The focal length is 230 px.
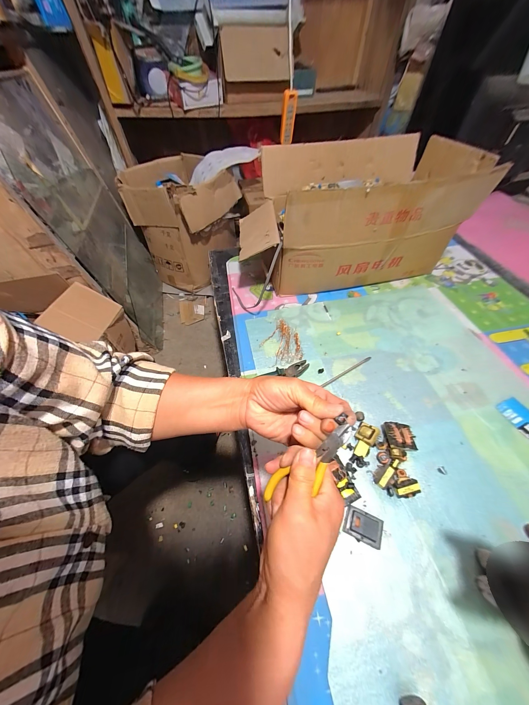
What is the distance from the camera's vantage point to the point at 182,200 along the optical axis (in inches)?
33.78

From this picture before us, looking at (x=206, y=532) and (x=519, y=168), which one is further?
(x=519, y=168)

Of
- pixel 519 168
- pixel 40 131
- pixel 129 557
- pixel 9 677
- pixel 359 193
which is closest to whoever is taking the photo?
pixel 9 677

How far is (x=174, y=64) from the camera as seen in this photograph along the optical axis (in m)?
0.893

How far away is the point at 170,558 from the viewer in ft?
1.925

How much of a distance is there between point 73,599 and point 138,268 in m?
1.038

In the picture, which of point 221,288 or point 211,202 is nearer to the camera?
point 221,288

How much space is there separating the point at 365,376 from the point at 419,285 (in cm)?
43.1

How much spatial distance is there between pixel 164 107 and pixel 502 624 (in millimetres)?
1738

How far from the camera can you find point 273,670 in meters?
0.155

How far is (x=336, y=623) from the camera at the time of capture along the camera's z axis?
1.050 feet

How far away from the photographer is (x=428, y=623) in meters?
0.316

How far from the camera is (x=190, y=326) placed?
106.8 cm

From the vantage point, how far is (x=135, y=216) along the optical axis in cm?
98.0

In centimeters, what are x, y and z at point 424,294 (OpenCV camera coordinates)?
(50.7, -18.5, 73.0)

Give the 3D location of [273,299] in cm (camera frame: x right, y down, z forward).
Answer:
(2.8, -17.0, 73.9)

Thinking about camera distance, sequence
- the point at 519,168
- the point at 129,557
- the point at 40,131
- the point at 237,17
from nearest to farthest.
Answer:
the point at 129,557 < the point at 40,131 < the point at 237,17 < the point at 519,168

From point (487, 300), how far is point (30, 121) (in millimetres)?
1454

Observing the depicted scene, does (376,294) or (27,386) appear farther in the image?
(376,294)

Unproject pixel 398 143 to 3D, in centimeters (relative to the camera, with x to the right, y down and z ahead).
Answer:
(43.8, -68.3, 75.3)

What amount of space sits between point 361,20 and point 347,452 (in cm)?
185.4

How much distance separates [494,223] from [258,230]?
1138 millimetres

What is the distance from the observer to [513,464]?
42.9 cm
